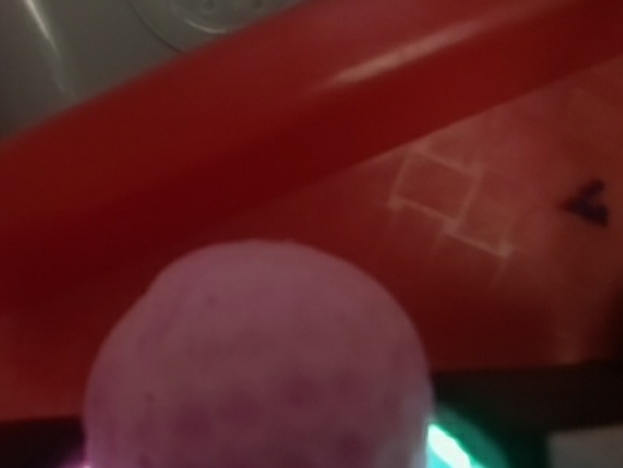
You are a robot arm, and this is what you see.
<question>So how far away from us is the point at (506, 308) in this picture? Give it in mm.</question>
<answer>70 mm.</answer>
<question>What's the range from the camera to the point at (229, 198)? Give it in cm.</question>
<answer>6.2 cm.</answer>
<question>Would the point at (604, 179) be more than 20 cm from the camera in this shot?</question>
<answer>No.</answer>
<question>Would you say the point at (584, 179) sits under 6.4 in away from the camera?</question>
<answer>Yes.</answer>
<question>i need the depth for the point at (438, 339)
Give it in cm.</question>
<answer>7.0 cm.</answer>
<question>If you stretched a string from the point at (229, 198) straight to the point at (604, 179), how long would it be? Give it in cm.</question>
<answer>5.1 cm.</answer>
